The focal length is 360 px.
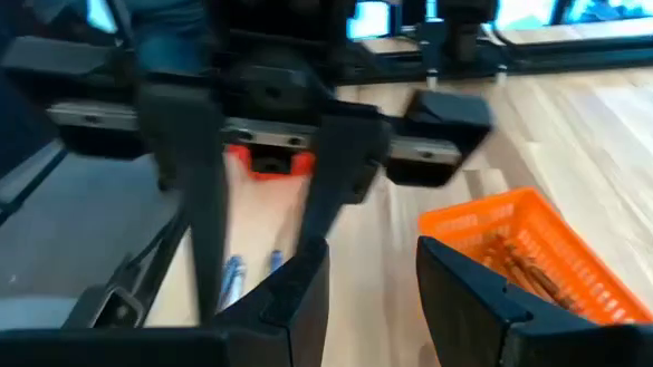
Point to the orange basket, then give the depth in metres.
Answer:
[527, 257], 0.315 metres

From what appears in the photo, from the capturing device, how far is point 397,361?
0.28 meters

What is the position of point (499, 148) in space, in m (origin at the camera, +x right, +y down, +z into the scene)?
(0.218, -0.043, 0.443)

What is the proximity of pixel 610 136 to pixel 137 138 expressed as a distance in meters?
0.52

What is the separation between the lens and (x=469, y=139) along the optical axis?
0.16 meters

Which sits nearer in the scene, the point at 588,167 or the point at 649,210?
the point at 649,210

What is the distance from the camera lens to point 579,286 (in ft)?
0.89

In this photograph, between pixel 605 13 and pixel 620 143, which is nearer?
pixel 620 143

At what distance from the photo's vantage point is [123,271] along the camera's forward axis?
32.9 centimetres

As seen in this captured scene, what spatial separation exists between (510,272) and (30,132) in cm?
254.5

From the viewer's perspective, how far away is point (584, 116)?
0.47 metres

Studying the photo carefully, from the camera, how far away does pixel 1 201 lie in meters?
1.85

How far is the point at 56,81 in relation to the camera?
0.13 m

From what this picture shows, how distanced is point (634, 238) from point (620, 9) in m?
3.35

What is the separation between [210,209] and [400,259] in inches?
10.00

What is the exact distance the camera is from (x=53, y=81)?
0.13m

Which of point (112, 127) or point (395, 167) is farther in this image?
point (395, 167)

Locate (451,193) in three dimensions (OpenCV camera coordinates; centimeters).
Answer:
(14.1, 1.1, 39.9)
